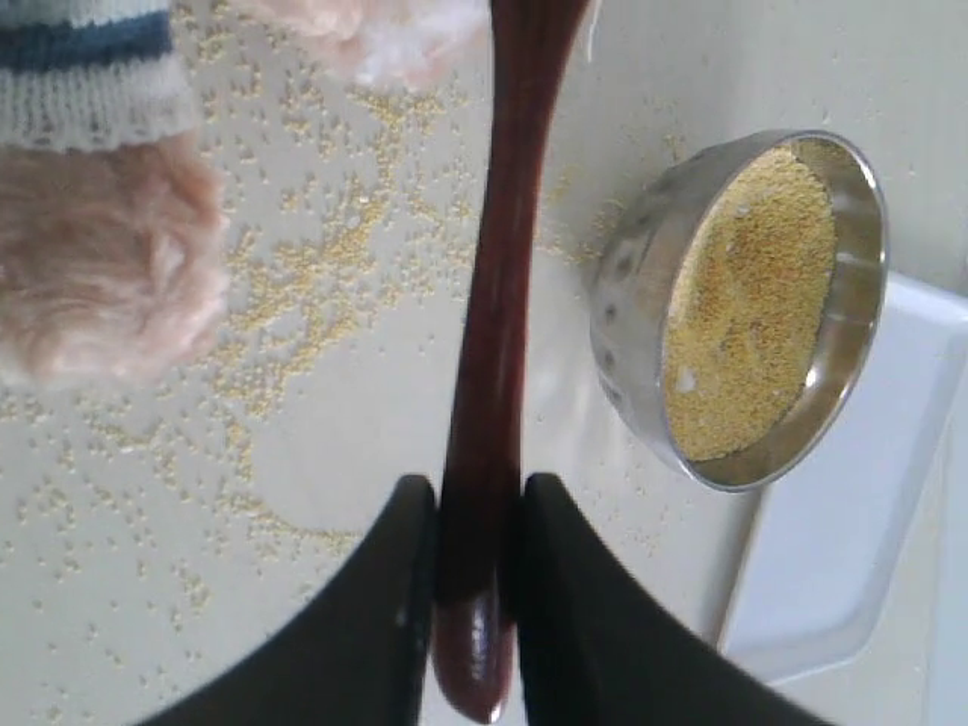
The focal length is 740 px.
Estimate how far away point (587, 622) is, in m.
0.077
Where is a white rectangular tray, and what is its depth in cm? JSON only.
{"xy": [832, 522], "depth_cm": 48.4}
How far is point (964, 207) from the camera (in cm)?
48.6
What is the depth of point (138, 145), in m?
0.134
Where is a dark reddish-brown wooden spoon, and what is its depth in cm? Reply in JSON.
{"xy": [533, 29], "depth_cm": 10.8}
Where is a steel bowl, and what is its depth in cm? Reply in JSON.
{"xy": [646, 250], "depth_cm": 26.0}
